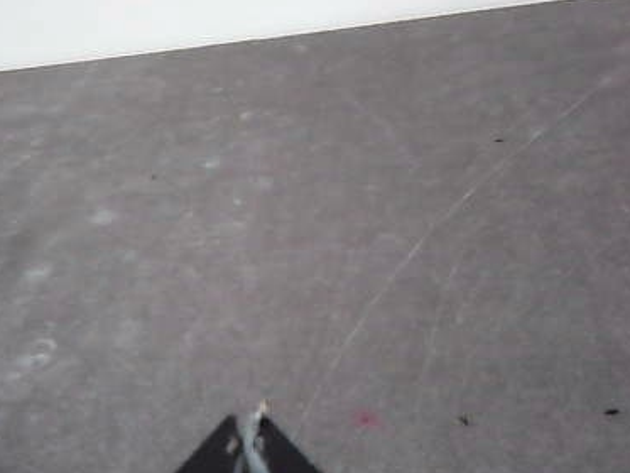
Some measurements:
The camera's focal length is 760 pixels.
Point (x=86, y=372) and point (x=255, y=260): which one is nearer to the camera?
point (x=86, y=372)
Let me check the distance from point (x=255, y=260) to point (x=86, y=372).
about 108 mm
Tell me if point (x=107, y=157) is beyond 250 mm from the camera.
yes
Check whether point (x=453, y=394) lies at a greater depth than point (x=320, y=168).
no
